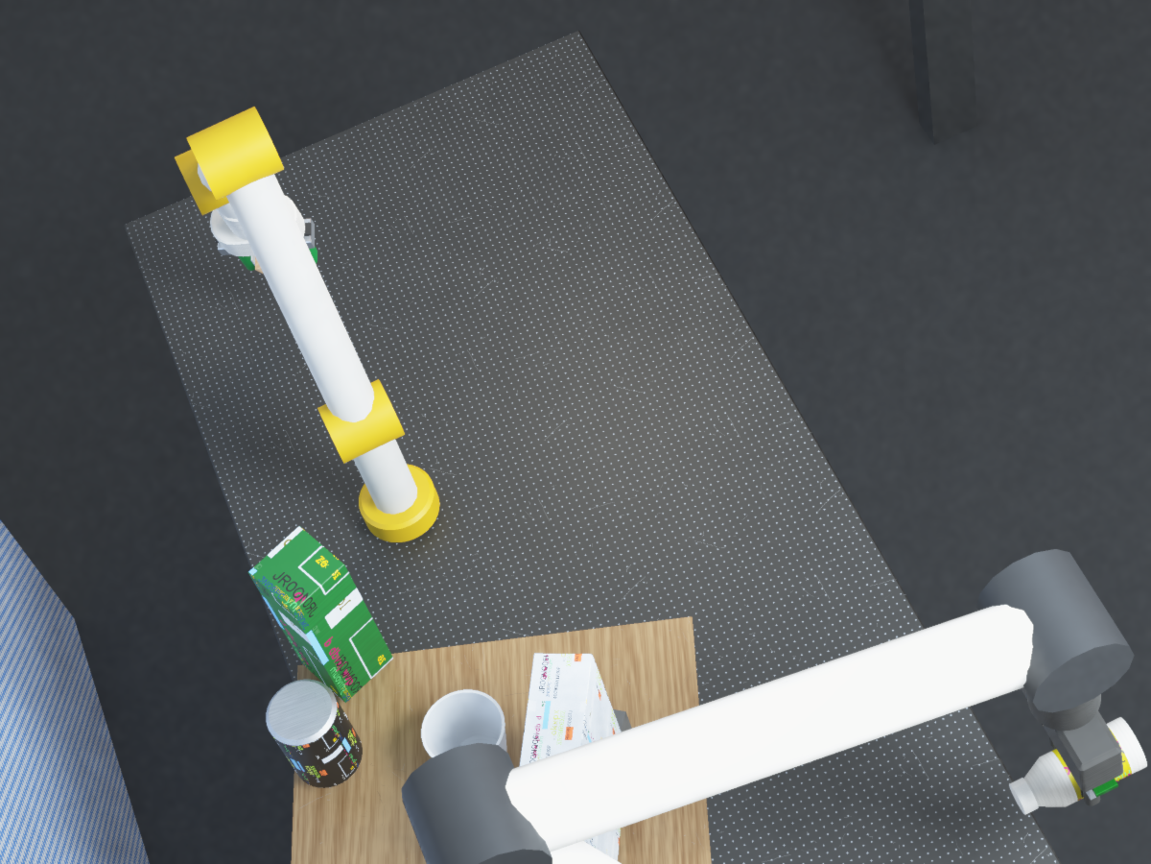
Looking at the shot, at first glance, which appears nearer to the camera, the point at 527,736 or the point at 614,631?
the point at 527,736

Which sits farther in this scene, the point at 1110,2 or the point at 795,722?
the point at 1110,2

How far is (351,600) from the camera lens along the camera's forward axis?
232.5cm

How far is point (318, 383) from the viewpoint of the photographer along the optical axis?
2.34 m

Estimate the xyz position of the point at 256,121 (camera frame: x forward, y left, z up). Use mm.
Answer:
(2140, 299, 291)

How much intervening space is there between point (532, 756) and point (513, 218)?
85.1 cm

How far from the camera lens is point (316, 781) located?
2.36m

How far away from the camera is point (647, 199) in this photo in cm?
273.2

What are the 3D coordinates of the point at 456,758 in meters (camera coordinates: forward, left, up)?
(1.681, 0.088, -0.240)

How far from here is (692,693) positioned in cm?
235.7

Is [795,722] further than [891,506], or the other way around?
[891,506]

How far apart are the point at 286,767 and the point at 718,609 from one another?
1.05 meters

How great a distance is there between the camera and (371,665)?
242.1 centimetres

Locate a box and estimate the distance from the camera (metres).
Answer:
[321, 613], 2.299 metres

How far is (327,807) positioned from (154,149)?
74.46 inches

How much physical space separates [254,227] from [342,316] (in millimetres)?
527

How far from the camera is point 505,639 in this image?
2.43 metres

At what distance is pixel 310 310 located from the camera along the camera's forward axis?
226.7cm
